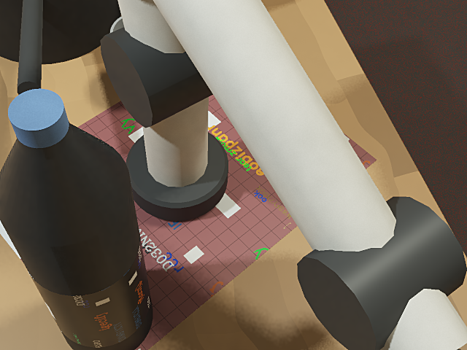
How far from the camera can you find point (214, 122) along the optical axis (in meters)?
0.734

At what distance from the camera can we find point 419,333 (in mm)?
413

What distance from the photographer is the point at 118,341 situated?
536mm

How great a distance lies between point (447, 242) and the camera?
0.434m

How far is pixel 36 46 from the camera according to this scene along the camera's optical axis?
611 mm

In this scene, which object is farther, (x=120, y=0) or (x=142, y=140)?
(x=142, y=140)

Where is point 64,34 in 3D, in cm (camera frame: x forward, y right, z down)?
(74.3, -20.6, -17.1)

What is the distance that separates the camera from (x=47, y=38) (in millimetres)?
739

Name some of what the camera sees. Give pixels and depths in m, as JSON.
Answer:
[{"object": "bottle", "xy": [75, 226], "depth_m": 0.373}]

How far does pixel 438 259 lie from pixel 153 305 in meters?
0.290

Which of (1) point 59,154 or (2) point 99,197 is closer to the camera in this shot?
(1) point 59,154

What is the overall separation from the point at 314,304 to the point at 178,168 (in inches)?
8.31

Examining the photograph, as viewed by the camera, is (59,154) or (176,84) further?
(176,84)

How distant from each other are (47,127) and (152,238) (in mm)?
327

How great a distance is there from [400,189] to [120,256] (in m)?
0.380

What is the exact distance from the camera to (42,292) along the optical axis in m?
0.458

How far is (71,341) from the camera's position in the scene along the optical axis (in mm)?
542

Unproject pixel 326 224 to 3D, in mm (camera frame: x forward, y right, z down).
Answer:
(426, 65, 34)
